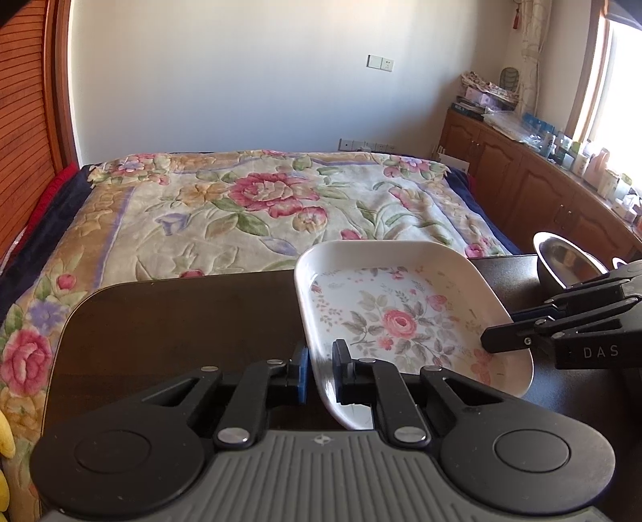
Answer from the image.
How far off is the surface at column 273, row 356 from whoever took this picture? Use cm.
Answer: 16.6
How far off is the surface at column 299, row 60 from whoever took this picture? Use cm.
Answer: 138.4
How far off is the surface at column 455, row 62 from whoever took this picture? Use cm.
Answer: 150.1
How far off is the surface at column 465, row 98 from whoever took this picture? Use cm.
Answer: 160.9
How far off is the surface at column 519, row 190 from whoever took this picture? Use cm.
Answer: 131.6
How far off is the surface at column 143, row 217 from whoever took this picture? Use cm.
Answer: 65.0
